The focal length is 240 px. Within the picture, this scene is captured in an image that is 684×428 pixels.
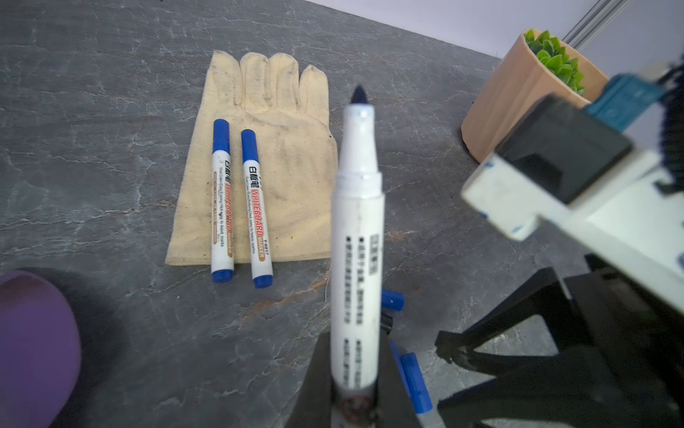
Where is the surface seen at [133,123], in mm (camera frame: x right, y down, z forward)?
(-190, -72, 215)

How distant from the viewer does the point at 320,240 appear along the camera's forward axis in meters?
0.20

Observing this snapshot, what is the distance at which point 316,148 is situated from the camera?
0.25 meters

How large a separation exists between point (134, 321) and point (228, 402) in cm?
7.7

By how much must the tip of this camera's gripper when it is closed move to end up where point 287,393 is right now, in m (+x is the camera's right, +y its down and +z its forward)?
(-0.039, 0.063, 0.066)

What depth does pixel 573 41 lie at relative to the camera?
22.83 inches

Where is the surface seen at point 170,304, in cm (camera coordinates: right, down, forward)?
(-12.0, 5.9, 16.3)

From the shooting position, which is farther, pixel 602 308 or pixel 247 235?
pixel 247 235

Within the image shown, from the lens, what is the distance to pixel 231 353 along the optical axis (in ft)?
0.53

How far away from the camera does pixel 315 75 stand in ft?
0.99

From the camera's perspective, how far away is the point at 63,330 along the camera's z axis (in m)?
0.12

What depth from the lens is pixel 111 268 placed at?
0.533 ft

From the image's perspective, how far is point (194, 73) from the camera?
261mm

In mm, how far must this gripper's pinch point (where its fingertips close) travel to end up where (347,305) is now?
46

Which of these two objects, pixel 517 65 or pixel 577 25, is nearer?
pixel 517 65

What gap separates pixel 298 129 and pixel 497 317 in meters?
0.22

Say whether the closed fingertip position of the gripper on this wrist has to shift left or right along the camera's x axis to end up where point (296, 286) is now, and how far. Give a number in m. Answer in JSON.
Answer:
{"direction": "left", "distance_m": 0.039}

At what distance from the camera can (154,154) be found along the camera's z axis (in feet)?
0.68

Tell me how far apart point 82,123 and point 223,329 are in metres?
0.20

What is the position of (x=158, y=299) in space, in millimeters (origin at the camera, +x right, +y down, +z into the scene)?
(-127, 56, 162)

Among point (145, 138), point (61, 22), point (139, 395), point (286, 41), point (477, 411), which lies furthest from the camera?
point (286, 41)

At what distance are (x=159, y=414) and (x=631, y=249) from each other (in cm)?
23.1

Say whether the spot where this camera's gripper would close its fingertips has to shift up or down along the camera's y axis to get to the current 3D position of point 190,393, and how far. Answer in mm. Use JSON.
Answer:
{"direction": "down", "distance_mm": 53}

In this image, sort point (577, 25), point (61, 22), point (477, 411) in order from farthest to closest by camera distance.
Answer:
point (577, 25)
point (61, 22)
point (477, 411)

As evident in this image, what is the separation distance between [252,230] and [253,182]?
4.0 centimetres

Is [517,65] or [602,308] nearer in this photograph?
[602,308]

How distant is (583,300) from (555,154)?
0.07 m
